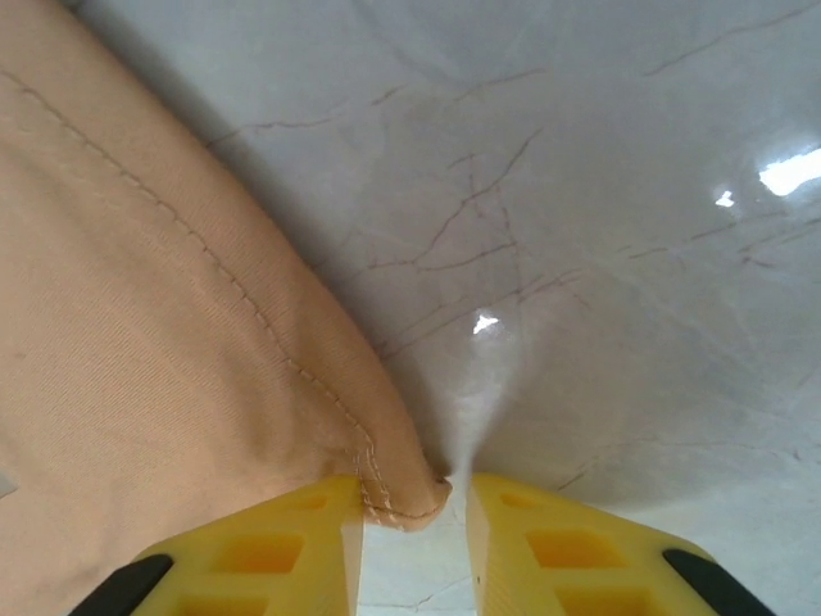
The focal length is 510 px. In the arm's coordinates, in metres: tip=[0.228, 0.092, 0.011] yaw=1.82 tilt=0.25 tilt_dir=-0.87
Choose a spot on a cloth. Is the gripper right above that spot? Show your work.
Cloth: at (186, 379)
Going straight down, the gripper lands at: (412, 499)
Error right in the picture ≈ -0.038 m
Error up in the picture ≈ 0.025 m
Picture right, in the arm's axes = (cos(yaw), sin(yaw)) = (cos(1.82), sin(1.82)) = (-0.247, 0.969)
Picture up, in the arm's axes = (-sin(yaw), cos(yaw)) = (-0.969, -0.247)
Move = error right * picture right + error up * picture up = -0.038 * (-0.247, 0.969) + 0.025 * (-0.969, -0.247) = (-0.015, -0.043) m
Goal = tip + move = (0.228, 0.092) + (-0.015, -0.043) = (0.213, 0.049) m
Length of the move = sqrt((-0.015)^2 + (-0.043)^2) = 0.046 m
Lined up (within 0.02 m)? 0.046 >= 0.02, so no
